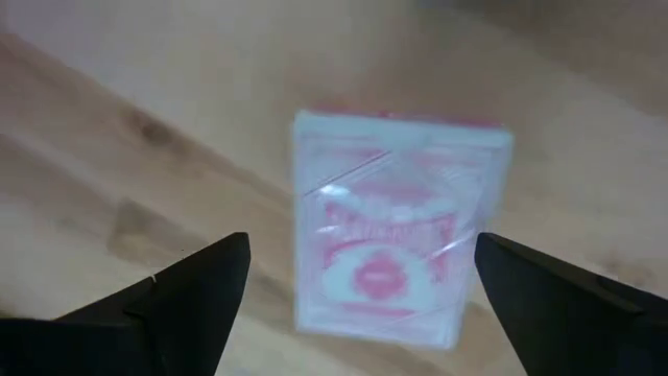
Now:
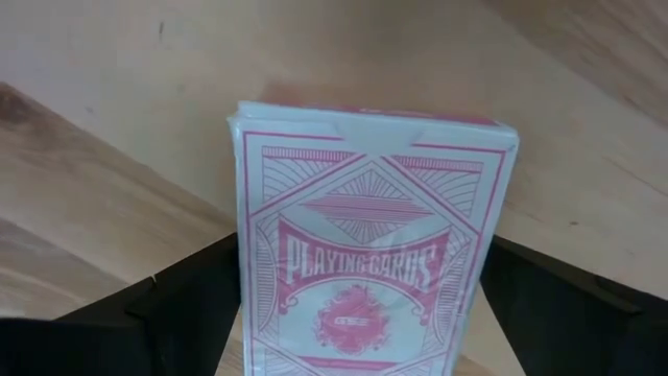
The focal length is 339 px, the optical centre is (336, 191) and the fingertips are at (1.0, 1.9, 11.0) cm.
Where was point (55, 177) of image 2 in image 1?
[187, 181]
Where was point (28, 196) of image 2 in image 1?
[169, 195]
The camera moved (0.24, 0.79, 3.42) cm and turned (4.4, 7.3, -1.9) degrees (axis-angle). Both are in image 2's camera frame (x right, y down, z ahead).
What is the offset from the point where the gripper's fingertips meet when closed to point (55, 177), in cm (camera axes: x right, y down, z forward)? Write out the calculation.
In image 1: (187, 181)
Lens distortion: small
Corrected for the turn = (187, 181) rotated by (-4.4, -7.3, 1.9) degrees = (132, 201)
Shift in x = 132 - 55 = 77 px
Pixels from centre = 132 - 336 = -204 px
Depth = (focal length × move right - pixels from centre × move ahead) / shift = (339 × 0.24 - (-204) × 3.42) / 77 = (81.36 - (-697.68)) / 77 = 779.04 / 77 = 10.1 cm
Right of the camera = (x - centre x) × depth / focal length = (55 - 336) × 10.1 / 339 = -8.4 cm
Down from the camera = (y - centre y) × depth / focal length = (177 - 191) × 10.1 / 339 = -0.4 cm
From the fingertips = (right, down, depth) - fingertips = (-8.4, -0.4, 10.1) - (1.0, 1.9, 11.0) = (-9.4, -2.3, -0.9) cm
Would the fingertips close on that exact spot? no
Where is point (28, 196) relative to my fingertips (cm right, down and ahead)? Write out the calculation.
In image 1: (169, 195)
Lens distortion: small
Corrected for the turn = (169, 195) rotated by (-4.4, -7.3, 1.9) degrees = (110, 216)
Shift in x = 110 - 28 = 82 px
Pixels from centre = 110 - 336 = -226 px
Depth = (focal length × move right - pixels from centre × move ahead) / shift = (339 × 0.24 - (-226) × 3.42) / 82 = (81.36 - (-772.92)) / 82 = 854.28 / 82 = 10.4 cm
Right of the camera ≈ -9.6 cm
Down from the camera ≈ 0.2 cm
From the fingertips = (right, down, depth) - fingertips = (-9.6, 0.2, 10.4) - (1.0, 1.9, 11.0) = (-10.6, -1.7, -0.6) cm
Would the fingertips close on that exact spot? no
